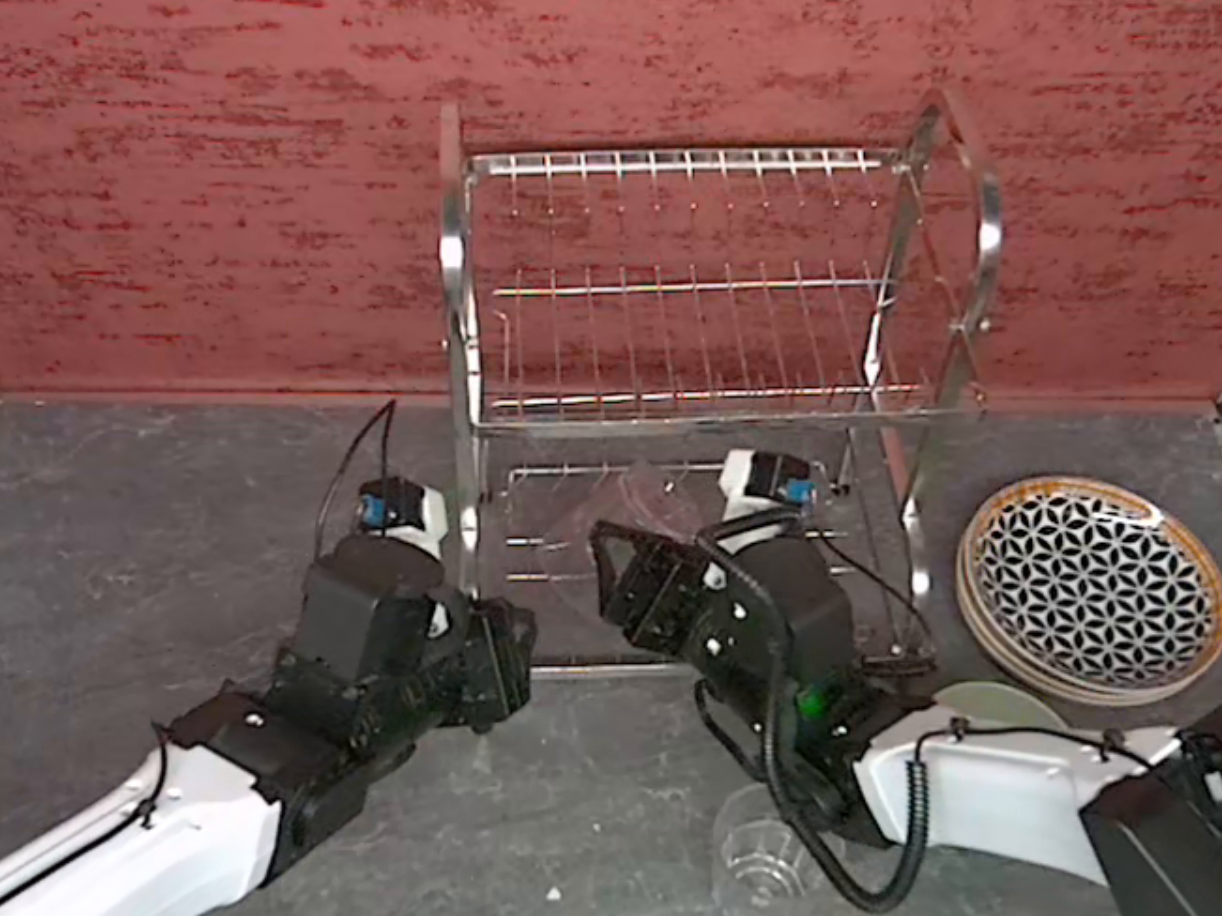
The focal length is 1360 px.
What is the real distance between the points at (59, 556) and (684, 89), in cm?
62.4
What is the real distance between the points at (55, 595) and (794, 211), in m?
0.68
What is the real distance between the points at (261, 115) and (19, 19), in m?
0.18
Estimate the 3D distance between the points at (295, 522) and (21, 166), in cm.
35.5
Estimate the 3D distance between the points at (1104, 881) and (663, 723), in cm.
47.8
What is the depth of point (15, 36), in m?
0.99
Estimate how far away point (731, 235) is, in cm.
112.9
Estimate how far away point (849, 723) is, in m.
0.75
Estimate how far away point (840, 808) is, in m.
0.73
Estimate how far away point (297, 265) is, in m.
1.14
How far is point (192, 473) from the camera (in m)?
1.18
